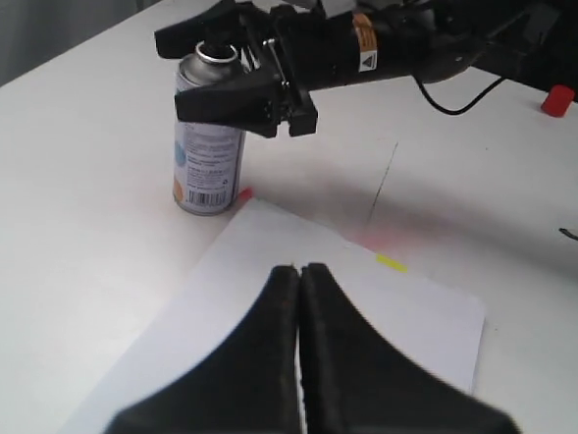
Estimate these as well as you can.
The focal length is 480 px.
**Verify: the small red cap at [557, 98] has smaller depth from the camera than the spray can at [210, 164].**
no

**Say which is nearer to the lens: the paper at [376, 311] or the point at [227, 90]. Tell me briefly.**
Should be the point at [227, 90].

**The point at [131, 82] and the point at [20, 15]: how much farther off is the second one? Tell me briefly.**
Something like 287 mm.

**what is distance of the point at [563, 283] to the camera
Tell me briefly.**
472 mm, roughly.

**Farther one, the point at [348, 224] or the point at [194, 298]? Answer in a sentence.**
I think the point at [348, 224].

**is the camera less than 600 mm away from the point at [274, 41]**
yes

